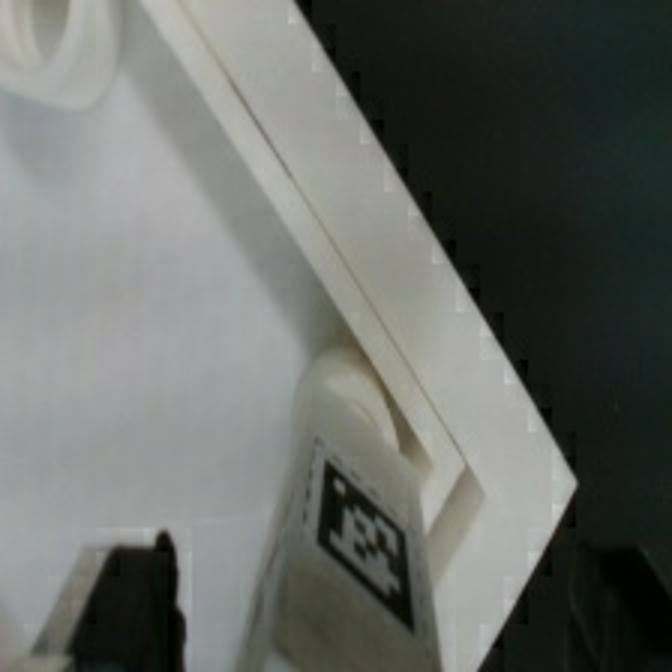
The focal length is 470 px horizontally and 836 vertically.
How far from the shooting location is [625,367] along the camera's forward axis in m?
0.167

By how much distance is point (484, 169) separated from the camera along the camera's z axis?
159mm

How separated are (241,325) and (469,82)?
0.290 feet

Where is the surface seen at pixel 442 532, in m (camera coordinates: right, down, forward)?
(0.030, 0.034, 0.142)

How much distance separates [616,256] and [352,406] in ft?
0.327

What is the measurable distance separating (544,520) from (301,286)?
3.37 inches

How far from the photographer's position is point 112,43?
14.5 centimetres

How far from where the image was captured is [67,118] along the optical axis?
15.2cm

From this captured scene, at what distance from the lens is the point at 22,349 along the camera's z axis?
157 millimetres

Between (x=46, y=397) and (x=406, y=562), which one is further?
(x=46, y=397)

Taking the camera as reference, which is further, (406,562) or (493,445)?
(493,445)

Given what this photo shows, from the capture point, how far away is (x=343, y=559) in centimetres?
8.4

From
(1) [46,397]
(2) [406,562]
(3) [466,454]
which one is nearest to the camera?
(2) [406,562]

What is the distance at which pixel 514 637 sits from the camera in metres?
0.173

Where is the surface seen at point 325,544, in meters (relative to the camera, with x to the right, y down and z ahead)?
(-0.003, 0.021, 0.083)

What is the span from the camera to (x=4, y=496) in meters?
0.161

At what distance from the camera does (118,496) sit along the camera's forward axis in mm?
162

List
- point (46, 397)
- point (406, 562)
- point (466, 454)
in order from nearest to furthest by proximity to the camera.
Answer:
point (406, 562) < point (466, 454) < point (46, 397)

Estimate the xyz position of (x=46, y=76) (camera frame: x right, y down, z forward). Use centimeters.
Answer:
(-7.9, -3.9, 12.8)

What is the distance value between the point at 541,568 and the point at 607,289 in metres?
0.060

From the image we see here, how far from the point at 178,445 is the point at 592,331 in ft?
0.474

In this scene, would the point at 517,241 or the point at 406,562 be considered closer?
the point at 406,562
